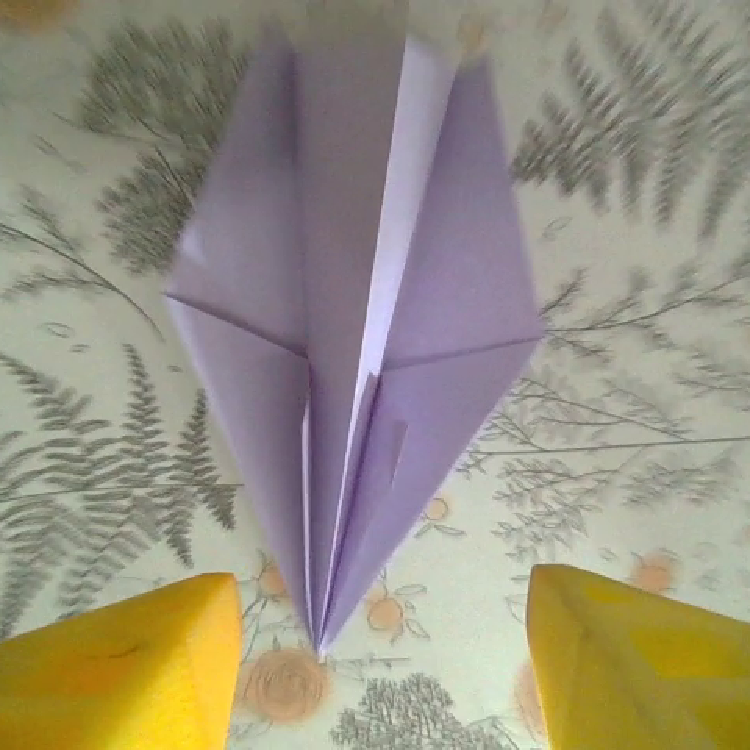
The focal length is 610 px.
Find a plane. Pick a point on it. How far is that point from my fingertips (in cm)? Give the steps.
Where the fingertips would meet: at (384, 598), depth ≈ 9.4 cm
Plane: at (353, 313), depth ≈ 18.0 cm
Forward = object depth − fingertip depth = 18.0 − 9.4 = 8.6 cm
Right of the fingertips ≈ -0.7 cm
Down from the fingertips ≈ -5.3 cm
Straight-line distance = √(forward² + right² + down²) = √(8.6² + (-0.7)² + (-5.3)²) = 10.1 cm
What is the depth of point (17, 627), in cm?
20.4
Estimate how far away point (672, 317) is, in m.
0.228
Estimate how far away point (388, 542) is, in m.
0.211
